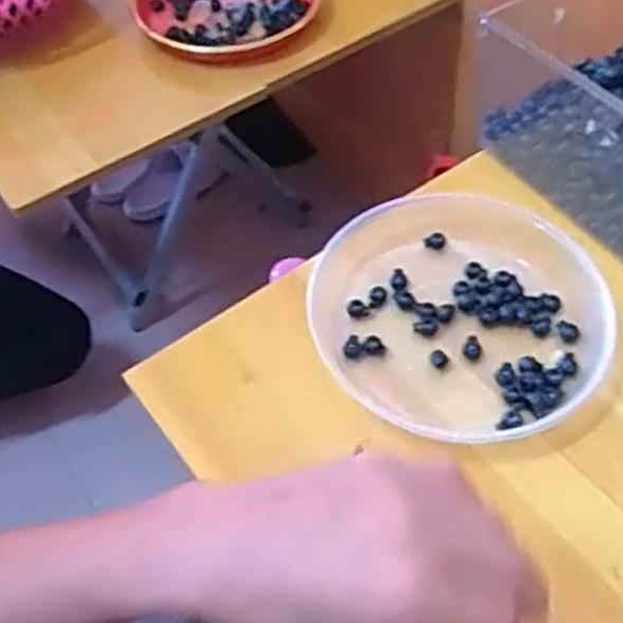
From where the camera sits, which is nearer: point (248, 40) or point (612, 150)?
point (612, 150)

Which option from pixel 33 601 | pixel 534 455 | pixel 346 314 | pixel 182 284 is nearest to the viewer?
pixel 33 601

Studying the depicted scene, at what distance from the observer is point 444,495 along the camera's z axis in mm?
317

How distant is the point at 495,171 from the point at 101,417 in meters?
0.721

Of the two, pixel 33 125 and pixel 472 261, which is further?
pixel 33 125

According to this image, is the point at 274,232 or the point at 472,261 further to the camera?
the point at 274,232

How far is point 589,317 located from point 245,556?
0.400 meters

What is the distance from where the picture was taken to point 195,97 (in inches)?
32.33

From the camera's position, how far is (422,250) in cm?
66.4

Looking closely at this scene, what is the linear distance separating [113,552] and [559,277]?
422 mm

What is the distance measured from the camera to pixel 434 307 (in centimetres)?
61.4

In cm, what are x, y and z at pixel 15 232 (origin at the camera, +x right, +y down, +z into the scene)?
(-52.1, -14.0, 131.4)

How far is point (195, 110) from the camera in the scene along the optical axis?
805 millimetres

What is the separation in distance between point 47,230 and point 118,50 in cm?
53.6

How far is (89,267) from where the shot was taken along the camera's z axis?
4.265 feet

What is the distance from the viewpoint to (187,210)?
1.335 m

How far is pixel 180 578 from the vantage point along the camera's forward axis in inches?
12.39

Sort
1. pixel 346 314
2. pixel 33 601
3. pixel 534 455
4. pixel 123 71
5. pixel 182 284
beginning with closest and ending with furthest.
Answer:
pixel 33 601
pixel 534 455
pixel 346 314
pixel 123 71
pixel 182 284

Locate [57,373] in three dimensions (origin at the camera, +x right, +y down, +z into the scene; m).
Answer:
(-0.361, 0.088, 1.069)

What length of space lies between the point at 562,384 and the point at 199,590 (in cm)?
35.8

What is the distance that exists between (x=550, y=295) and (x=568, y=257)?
0.110 feet

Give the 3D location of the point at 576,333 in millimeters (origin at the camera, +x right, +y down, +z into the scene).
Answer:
(211, 17, 605)

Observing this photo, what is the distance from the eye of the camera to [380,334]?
614 millimetres
